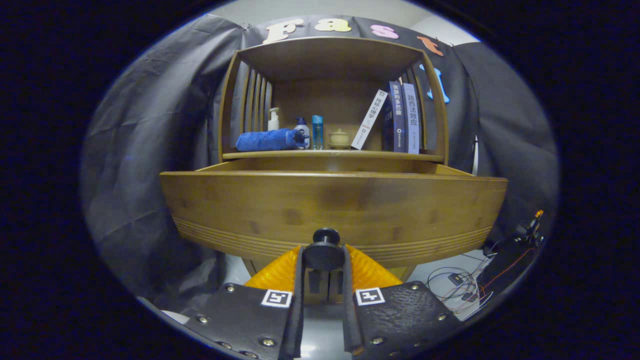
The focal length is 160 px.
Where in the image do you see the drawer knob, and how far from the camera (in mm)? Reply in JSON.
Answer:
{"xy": [325, 250], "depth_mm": 117}

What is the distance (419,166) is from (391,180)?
0.941 ft

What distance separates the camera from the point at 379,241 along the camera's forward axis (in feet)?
0.490

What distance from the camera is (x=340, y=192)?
0.138m

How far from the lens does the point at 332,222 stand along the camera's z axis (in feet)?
0.481

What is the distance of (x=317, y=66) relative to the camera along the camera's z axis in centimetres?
43.8

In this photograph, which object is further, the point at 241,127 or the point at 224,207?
the point at 241,127

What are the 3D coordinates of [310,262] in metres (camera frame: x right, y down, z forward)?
(-0.011, 0.069, 0.117)

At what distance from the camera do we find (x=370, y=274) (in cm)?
9.1

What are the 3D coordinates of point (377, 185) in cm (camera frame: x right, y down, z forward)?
(4.5, -0.1, 13.4)

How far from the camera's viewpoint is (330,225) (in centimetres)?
14.8

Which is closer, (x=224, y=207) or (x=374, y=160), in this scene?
(x=224, y=207)

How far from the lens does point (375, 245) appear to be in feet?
0.496

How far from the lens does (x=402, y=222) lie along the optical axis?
142 mm

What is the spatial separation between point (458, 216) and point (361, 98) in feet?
2.132

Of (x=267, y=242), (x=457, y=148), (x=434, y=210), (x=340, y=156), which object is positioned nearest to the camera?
(x=434, y=210)

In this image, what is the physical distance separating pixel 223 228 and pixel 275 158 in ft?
0.788

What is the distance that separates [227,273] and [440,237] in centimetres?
79.3
